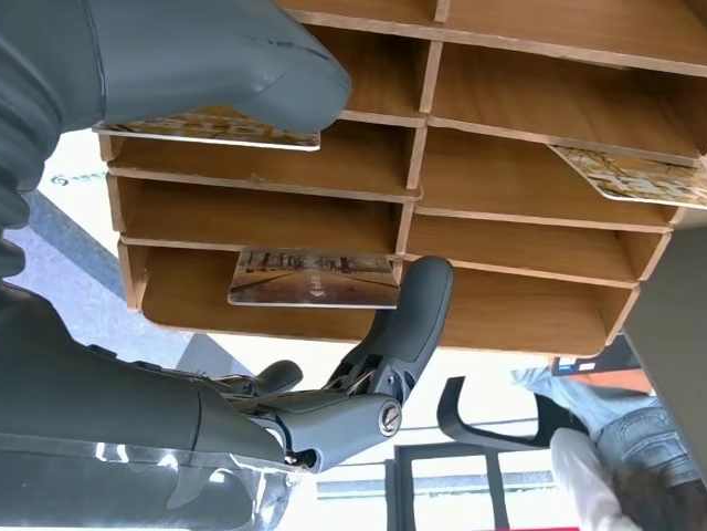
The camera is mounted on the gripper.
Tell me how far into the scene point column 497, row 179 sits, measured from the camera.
18 cm
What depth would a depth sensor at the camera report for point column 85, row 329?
215 cm
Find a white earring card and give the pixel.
can't see any white earring card
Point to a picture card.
column 314, row 278
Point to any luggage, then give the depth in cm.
can't see any luggage
